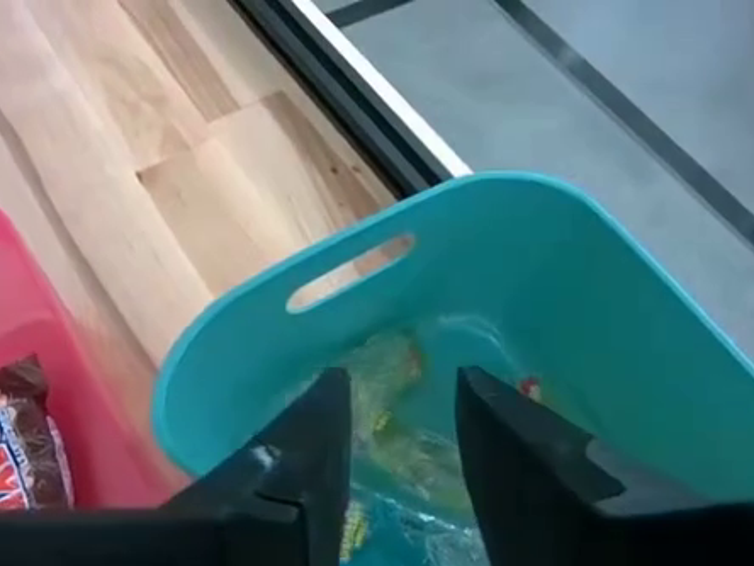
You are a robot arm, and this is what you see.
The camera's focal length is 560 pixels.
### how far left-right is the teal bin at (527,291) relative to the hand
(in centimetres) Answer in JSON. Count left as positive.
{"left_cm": -5.1}

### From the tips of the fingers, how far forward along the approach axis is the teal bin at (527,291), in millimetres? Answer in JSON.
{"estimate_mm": 102}

